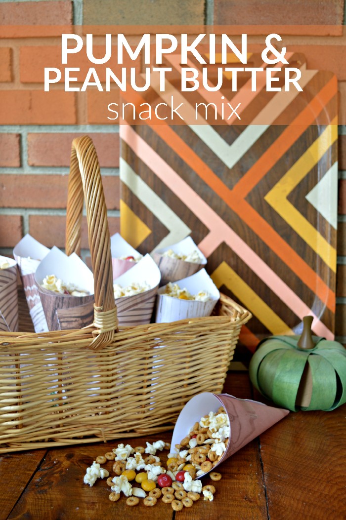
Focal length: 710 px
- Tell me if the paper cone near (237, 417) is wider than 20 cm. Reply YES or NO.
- NO
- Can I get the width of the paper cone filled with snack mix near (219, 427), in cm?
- 8.1 cm
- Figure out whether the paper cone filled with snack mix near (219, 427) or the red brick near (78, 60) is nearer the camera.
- The paper cone filled with snack mix
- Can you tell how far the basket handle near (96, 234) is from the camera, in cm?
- 79.4 cm
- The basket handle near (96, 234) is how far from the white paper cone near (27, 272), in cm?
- 18.8 cm
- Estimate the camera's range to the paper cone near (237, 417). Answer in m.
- 0.839 m
